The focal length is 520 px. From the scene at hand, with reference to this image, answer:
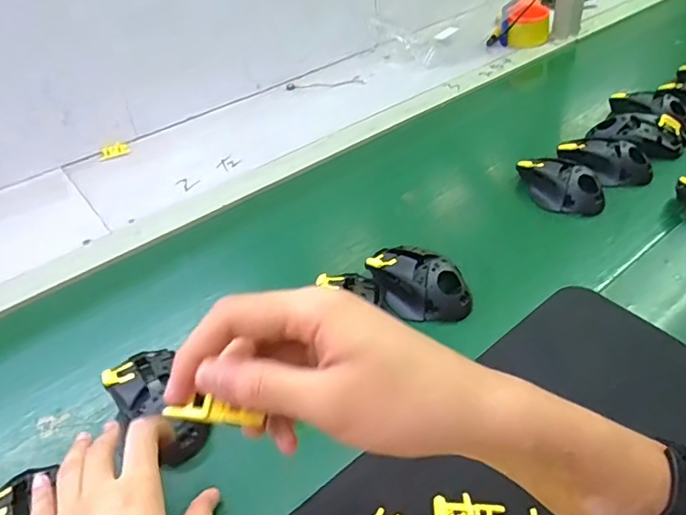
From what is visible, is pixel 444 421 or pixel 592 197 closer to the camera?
pixel 444 421

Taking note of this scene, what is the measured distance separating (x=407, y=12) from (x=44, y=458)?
1.14 m

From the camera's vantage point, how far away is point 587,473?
227mm

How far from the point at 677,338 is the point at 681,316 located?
29mm

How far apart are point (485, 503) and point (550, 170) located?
396 mm

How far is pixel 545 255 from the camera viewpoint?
0.58m

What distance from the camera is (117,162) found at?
0.80m

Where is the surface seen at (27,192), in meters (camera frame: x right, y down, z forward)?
(-0.448, -0.092, 0.768)

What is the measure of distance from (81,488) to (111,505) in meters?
0.04

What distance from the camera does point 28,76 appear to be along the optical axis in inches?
29.04

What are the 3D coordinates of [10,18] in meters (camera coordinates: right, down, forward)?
(-0.427, -0.308, 0.696)

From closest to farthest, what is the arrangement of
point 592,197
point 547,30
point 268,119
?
point 592,197 < point 268,119 < point 547,30

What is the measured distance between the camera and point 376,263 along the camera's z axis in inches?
20.66

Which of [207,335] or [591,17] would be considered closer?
[207,335]

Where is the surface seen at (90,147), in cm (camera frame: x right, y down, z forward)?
(-38.7, -16.8, 82.4)

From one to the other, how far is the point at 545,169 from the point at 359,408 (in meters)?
0.48

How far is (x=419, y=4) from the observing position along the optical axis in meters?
1.19

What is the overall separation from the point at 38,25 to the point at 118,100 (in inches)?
5.38

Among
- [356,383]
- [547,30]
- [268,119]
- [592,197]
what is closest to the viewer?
[356,383]

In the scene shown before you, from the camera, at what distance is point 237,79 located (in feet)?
2.98

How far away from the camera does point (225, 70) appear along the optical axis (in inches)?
35.04

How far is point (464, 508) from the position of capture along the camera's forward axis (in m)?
0.35

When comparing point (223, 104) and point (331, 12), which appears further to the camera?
point (331, 12)
